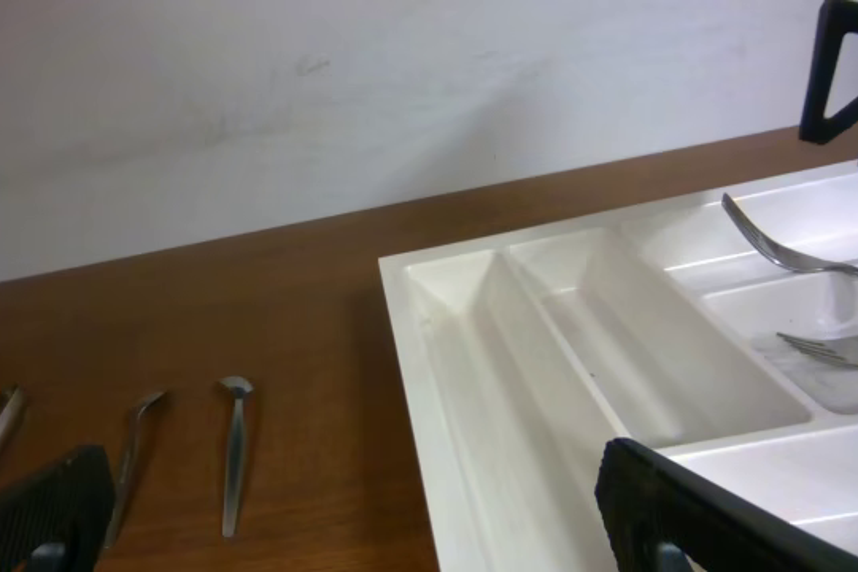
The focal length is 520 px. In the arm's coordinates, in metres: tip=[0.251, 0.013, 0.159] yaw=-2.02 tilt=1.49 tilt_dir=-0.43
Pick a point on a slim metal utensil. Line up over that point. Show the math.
Slim metal utensil: at (235, 382)
Where the gripper would land: below the image
Gap right in the image: about -0.129 m
Gap up in the image: about 0.235 m
Image right, in the arm's axes = (cos(yaw), sin(yaw)) = (cos(-2.02), sin(-2.02)) = (-0.434, -0.901)
Image up, in the arm's axes = (-sin(yaw), cos(yaw)) = (0.901, -0.434)
Move = gap right * image right + gap up * image up = -0.129 * (-0.434, -0.901) + 0.235 * (0.901, -0.434) = (0.268, 0.014) m
Target = tip + move = (0.251, 0.013) + (0.268, 0.014) = (0.519, 0.027) m
Length of the move = sqrt(0.268^2 + 0.014^2) = 0.268 m
Lined up already (within 0.02 m)? 0.268 >= 0.02, so no
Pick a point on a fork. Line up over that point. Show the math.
Fork: at (793, 261)
Where the gripper would land: below the image
Gap right in the image: about 0.301 m
Gap up in the image: about 0.278 m
Image right, in the arm's axes = (cos(yaw), sin(yaw)) = (cos(-2.02), sin(-2.02)) = (-0.434, -0.901)
Image up, in the arm's axes = (-sin(yaw), cos(yaw)) = (0.901, -0.434)
Move = gap right * image right + gap up * image up = 0.301 * (-0.434, -0.901) + 0.278 * (0.901, -0.434) = (0.120, -0.392) m
Target = tip + move = (0.251, 0.013) + (0.120, -0.392) = (0.371, -0.379) m
Length of the move = sqrt(0.120^2 + (-0.392)^2) = 0.410 m
Lined up already (within 0.02 m)? 0.410 >= 0.02, so no
